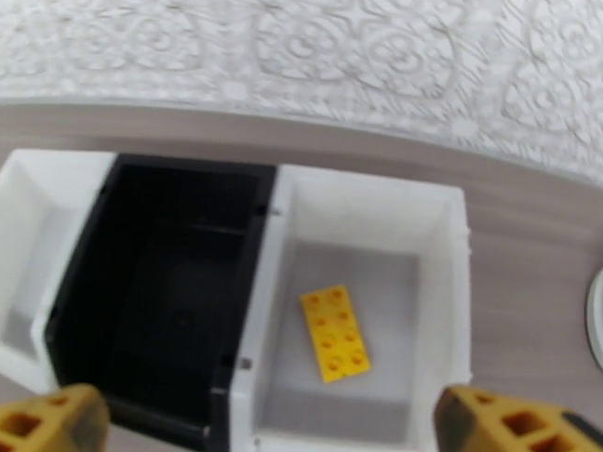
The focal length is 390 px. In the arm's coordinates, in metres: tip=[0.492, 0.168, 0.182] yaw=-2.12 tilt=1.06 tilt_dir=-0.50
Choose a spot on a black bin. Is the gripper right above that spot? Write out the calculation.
Black bin: at (167, 299)
Where the gripper would land: (301, 433)
Error right in the image ~ -0.099 m
Error up in the image ~ 0.099 m
Image right, in the arm's axes = (cos(yaw), sin(yaw)) = (cos(-2.12), sin(-2.12)) = (-0.522, -0.853)
Image up, in the arm's axes = (-sin(yaw), cos(yaw)) = (0.853, -0.522)
Move = error right * image right + error up * image up = -0.099 * (-0.522, -0.853) + 0.099 * (0.853, -0.522) = (0.136, 0.033) m
Target = tip + move = (0.492, 0.168) + (0.136, 0.033) = (0.628, 0.201) m
Length of the move = sqrt(0.136**2 + 0.033**2) = 0.140 m
Lined up (within 0.02 m)? 0.140 >= 0.02, so no
